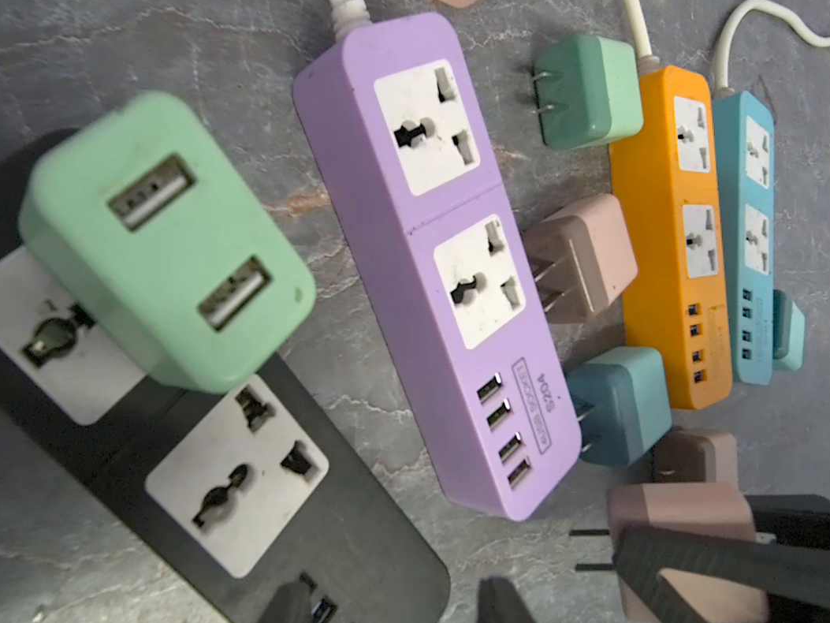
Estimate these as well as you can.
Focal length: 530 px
As seen in the photo, from the gripper the mint green plug is off to the left.
Seen from the camera, the offset of the black power strip seen at (76, 371) from the mint green plug seen at (167, 238) is 32 millimetres to the left, 22 millimetres down and 32 millimetres forward.
